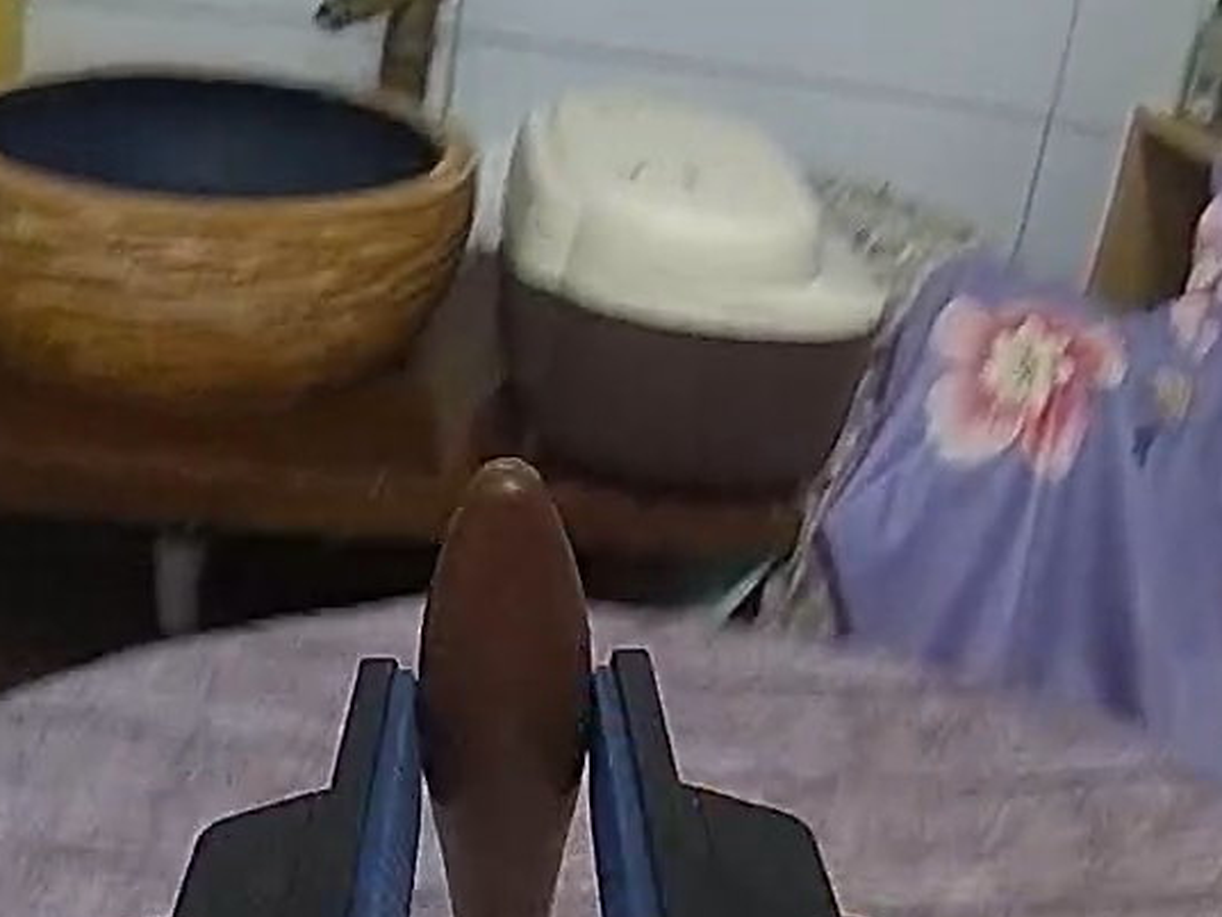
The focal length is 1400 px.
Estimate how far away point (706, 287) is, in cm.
77.5
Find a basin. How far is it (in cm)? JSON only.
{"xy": [130, 226], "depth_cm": 77.3}
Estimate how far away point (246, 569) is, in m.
1.043
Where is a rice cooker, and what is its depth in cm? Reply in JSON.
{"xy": [686, 308], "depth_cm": 77.5}
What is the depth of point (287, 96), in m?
1.075
